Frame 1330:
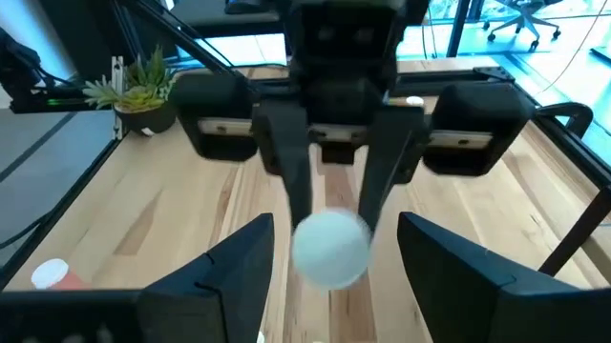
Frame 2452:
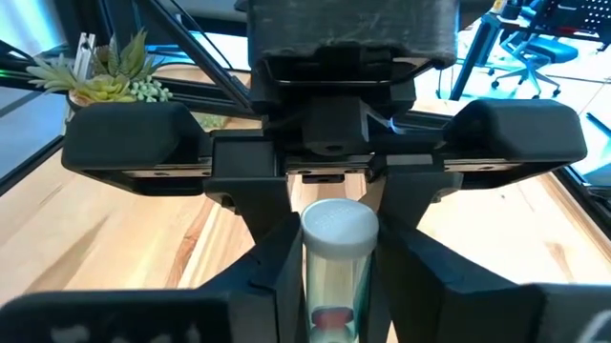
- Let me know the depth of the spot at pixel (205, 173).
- ~11.3 centimetres
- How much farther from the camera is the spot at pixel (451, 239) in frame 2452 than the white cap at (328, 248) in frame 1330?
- 26.3 centimetres
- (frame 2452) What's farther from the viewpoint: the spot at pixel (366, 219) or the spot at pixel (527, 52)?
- The spot at pixel (527, 52)
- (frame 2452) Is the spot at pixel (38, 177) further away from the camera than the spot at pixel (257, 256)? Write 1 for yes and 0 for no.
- 1
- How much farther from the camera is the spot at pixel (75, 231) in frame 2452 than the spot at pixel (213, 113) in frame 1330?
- 14.5 centimetres
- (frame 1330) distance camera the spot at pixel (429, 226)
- ~9.1 centimetres
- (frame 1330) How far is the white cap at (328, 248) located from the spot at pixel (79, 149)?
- ~61.5 centimetres
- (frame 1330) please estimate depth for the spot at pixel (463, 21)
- ~222.6 centimetres
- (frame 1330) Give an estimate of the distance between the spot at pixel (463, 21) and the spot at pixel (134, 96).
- ~242.0 centimetres
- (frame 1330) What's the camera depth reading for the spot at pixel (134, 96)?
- ~50.6 centimetres
